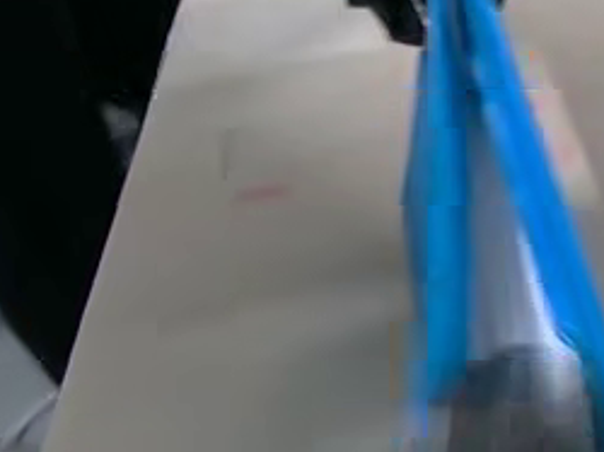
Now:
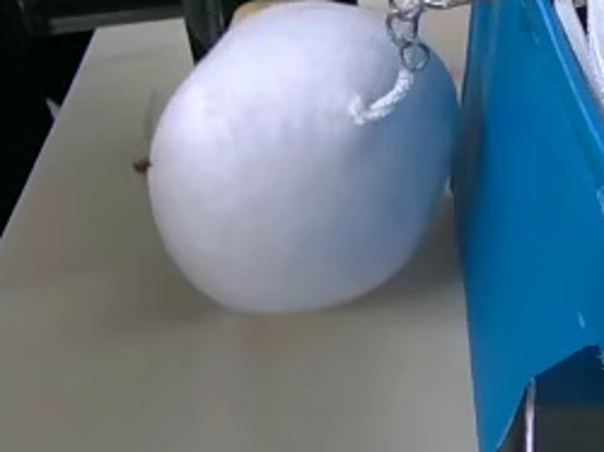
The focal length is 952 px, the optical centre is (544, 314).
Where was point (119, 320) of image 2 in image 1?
[220, 366]
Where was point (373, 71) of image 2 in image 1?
moved
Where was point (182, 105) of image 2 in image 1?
moved
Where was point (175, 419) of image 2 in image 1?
out of view
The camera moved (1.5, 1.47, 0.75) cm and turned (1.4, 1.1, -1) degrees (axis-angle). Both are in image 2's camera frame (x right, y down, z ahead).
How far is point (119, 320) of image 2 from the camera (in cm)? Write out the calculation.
Match in image 1: (220, 366)
Lens distortion: small
Without the rotation = (220, 366) rotated by (-1.4, -1.1, 1) degrees = (198, 384)
Parallax in x = 198 - 119 = 79 px
Pixels from centre = 198 - 544 = -346 px
Depth = (focal length * move right - pixels from centre * move ahead) / parallax = (952 * 1.5 - (-346) * 0.75) / 79 = (1428 - (-259.5)) / 79 = 1687.5 / 79 = 21.4 cm
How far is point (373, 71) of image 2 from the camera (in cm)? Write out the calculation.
Match in image 1: it moved, so can't triangulate
Depth by eye: about 16.3 cm
